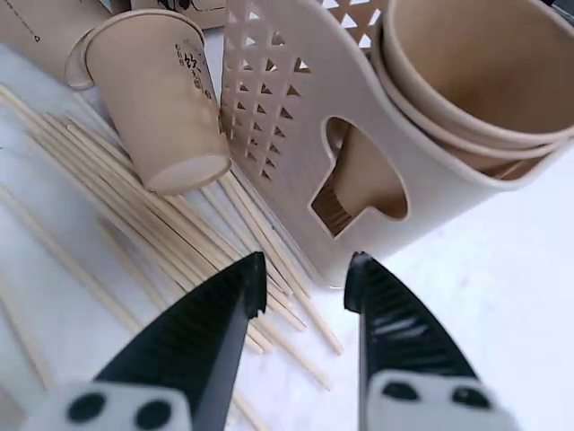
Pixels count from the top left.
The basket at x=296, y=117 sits 183 mm from the camera.
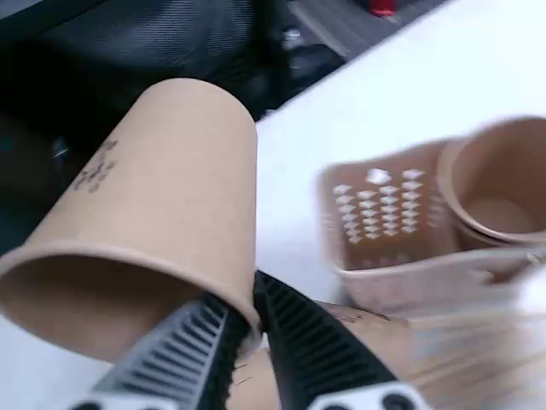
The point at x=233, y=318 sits 110 mm from the camera.
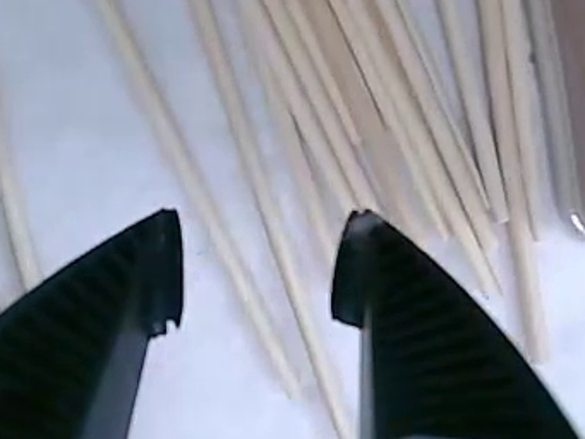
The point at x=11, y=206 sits 204 mm from the camera.
